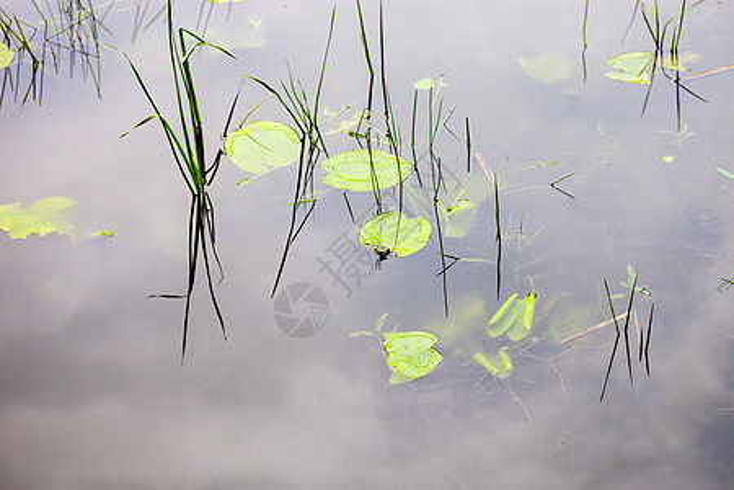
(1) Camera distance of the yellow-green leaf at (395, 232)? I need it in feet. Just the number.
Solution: 7.1
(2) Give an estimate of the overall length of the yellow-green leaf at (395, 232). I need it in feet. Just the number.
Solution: 0.5
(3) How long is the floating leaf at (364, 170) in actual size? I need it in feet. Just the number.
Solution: 0.6
